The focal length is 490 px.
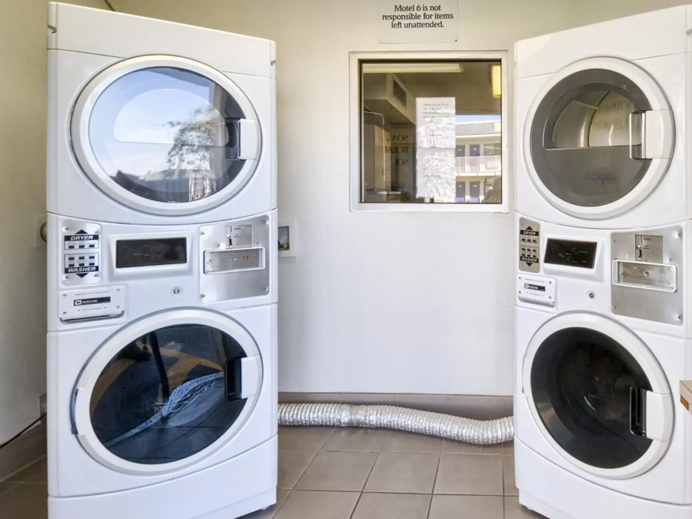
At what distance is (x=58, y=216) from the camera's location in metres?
1.31

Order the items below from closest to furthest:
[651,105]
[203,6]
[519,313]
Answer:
[651,105] → [519,313] → [203,6]

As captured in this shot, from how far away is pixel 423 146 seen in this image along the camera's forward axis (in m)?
2.41

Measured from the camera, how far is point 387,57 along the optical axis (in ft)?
7.77

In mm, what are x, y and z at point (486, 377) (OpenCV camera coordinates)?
(676, 571, 2433)

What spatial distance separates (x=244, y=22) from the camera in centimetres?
236

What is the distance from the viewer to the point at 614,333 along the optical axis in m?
1.45

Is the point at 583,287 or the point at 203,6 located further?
the point at 203,6

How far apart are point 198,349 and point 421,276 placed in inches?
48.5

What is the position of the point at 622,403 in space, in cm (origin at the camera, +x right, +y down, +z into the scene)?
(83, 43, 152)

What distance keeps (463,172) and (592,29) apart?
1.00 meters

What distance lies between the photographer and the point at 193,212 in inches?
57.7

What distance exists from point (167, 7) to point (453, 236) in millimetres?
1802

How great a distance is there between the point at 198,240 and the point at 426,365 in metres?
1.41

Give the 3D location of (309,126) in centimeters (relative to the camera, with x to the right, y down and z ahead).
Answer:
(-18, -66, 239)

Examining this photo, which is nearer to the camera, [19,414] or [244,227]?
[244,227]

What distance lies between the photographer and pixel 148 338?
145 cm

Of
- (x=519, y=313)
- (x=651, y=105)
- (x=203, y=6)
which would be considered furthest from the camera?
(x=203, y=6)

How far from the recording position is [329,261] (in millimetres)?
2437

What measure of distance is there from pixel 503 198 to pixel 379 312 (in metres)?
0.81

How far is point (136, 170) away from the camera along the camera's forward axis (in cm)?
139

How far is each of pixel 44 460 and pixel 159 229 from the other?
1.30 meters

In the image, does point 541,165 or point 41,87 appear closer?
point 541,165
